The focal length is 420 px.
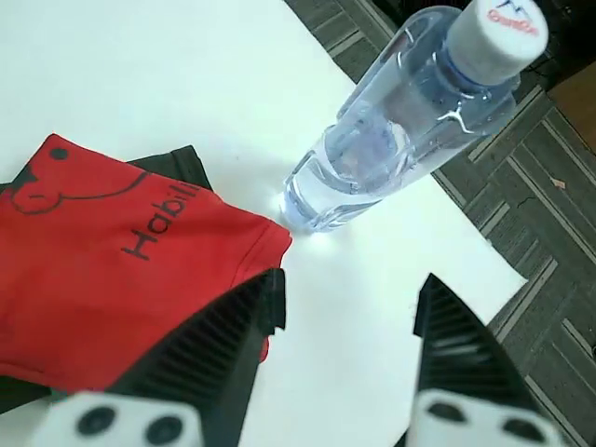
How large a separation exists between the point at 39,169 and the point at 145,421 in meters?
0.239

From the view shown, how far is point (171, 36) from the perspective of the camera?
0.357 meters

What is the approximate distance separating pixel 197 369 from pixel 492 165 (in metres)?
1.381

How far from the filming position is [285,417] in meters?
0.318

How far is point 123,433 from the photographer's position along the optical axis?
0.228 ft

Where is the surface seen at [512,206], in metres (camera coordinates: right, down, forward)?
(0.634, -0.054, 1.302)

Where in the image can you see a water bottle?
(400, 131)

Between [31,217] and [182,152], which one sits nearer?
[31,217]

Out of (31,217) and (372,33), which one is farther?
(372,33)

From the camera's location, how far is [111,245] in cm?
25.1

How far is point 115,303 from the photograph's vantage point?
0.798 ft

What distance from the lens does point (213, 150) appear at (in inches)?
13.66

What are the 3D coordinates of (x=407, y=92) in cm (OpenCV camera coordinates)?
(4.1, -5.4, 17.4)

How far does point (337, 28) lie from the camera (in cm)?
124.6

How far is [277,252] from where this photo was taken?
295 mm

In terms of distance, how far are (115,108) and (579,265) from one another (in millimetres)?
1428

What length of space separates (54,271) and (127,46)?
20.3 cm
